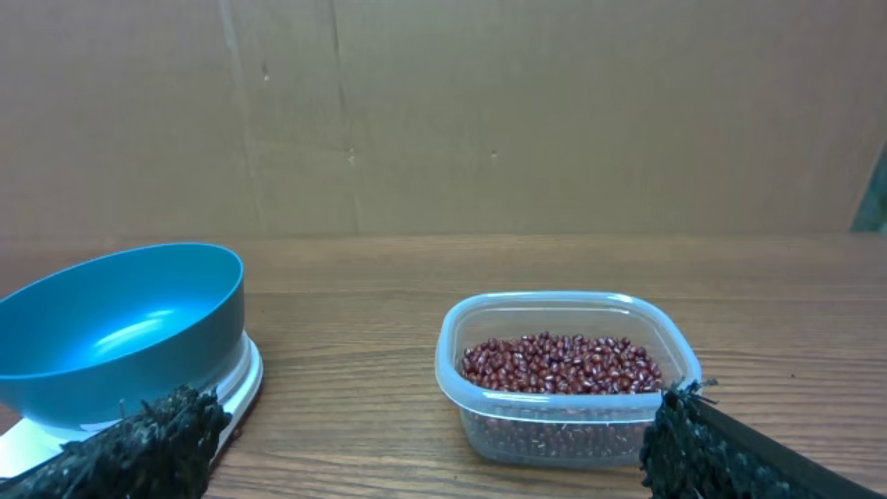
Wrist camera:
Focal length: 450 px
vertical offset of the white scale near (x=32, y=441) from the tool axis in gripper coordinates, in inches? Down 6.9 inches
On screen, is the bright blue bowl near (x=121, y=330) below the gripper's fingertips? No
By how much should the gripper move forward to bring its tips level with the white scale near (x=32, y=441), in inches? 5.8 inches
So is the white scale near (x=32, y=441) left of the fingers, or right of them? Left
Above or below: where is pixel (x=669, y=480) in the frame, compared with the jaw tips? Below
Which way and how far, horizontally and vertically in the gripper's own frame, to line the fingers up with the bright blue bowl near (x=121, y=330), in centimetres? Left 26.7 centimetres / down 14.6 centimetres
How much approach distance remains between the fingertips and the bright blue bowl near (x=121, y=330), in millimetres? 236 millimetres
